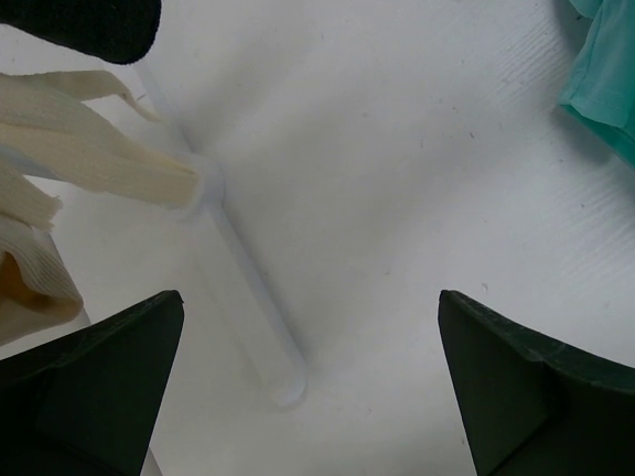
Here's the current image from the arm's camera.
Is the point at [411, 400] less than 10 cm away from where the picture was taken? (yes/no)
No.

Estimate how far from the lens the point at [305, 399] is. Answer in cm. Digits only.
31.4

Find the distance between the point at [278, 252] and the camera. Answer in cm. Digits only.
32.4

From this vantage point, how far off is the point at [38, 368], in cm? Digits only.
8.1

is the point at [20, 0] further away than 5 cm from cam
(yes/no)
Yes.

